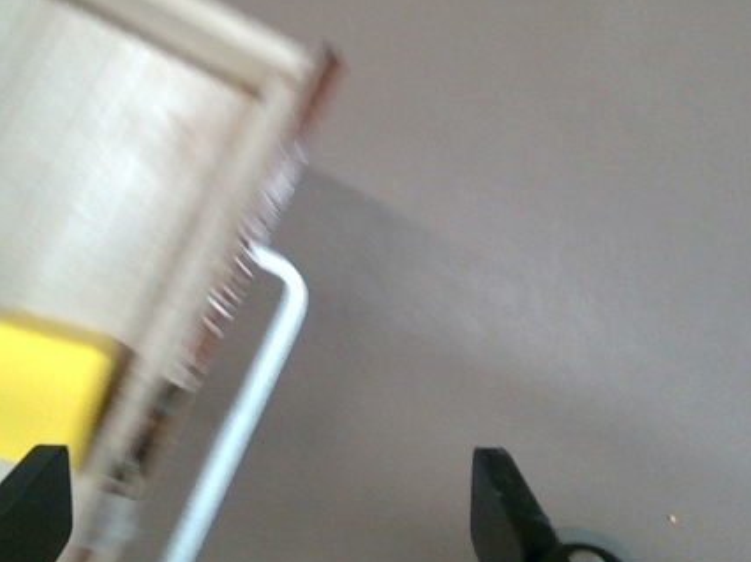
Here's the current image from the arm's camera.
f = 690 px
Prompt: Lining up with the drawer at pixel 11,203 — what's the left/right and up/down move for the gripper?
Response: Left 12.3 centimeters, up 6.0 centimeters

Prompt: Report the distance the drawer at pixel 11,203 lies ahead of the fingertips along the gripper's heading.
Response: 14.1 centimeters

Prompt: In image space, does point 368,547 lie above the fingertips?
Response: No

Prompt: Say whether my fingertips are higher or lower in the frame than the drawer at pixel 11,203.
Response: Lower

